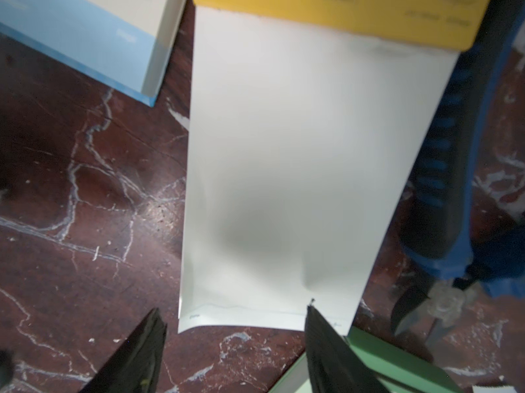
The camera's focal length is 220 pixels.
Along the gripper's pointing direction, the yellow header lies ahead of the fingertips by 3 centimeters.
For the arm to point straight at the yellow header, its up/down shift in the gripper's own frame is 10 centimeters up.
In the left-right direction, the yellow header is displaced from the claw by 7 centimeters right.
